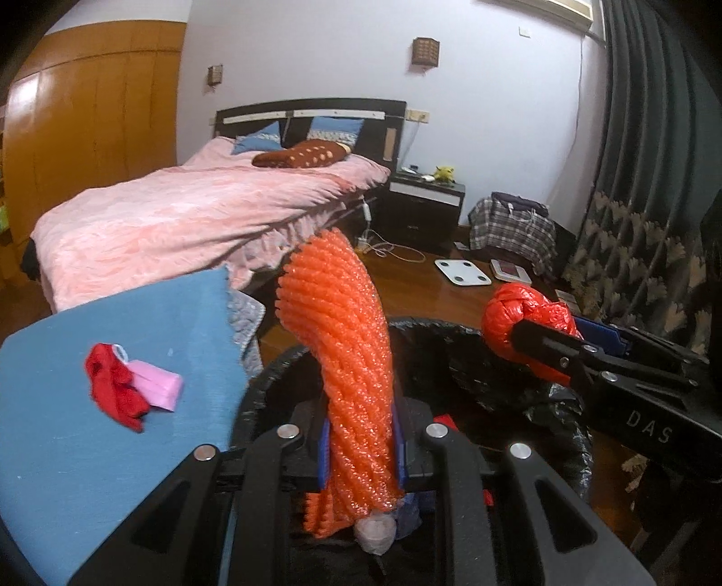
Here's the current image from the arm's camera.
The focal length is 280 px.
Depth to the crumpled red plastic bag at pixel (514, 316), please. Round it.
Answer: Maybe 14 centimeters.
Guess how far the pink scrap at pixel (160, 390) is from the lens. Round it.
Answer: It's 21 centimeters away.
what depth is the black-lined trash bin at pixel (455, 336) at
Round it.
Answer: 34 centimeters or so.
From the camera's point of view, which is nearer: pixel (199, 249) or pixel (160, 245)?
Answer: Pixel (160, 245) is the nearer one.
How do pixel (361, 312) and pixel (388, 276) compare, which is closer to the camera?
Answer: That's pixel (361, 312).
